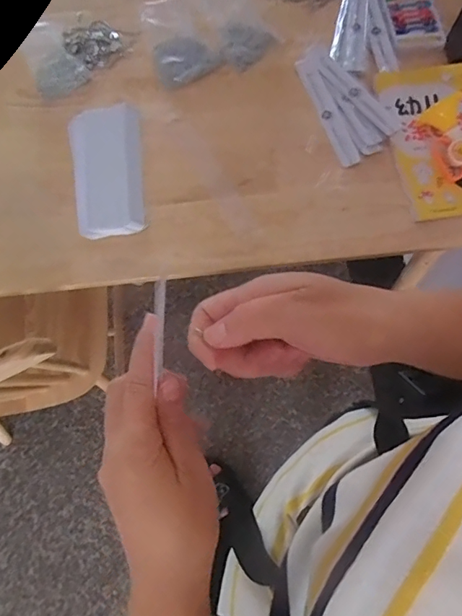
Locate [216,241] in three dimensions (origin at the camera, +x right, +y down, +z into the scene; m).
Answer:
(-0.021, -0.095, 0.653)

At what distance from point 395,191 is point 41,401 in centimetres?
72.7

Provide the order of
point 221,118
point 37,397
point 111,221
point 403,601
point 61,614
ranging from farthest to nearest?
point 61,614 > point 37,397 > point 221,118 > point 111,221 > point 403,601

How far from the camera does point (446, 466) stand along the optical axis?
0.770ft

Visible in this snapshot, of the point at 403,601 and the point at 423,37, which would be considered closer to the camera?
the point at 403,601

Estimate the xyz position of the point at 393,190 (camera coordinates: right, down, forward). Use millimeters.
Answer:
(237, -171, 671)

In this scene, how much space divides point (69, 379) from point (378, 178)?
0.671 m

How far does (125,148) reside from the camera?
64.5cm

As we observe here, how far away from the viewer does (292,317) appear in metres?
0.244

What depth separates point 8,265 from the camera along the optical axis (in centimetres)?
64.5

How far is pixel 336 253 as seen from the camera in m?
0.656

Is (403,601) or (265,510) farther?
(265,510)

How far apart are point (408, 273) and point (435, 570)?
859 mm

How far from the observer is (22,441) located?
1234 mm

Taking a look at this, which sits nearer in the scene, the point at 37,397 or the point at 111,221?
the point at 111,221

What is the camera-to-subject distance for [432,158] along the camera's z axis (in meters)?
0.678

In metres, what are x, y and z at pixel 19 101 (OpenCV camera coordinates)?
(-0.329, -0.323, 0.718)

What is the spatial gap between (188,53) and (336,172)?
0.309m

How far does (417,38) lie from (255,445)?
955mm

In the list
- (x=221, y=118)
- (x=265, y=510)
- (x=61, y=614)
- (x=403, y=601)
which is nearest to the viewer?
(x=403, y=601)

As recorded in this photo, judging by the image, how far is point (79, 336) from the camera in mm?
932

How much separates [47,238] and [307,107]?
443mm

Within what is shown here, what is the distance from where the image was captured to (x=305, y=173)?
2.268ft
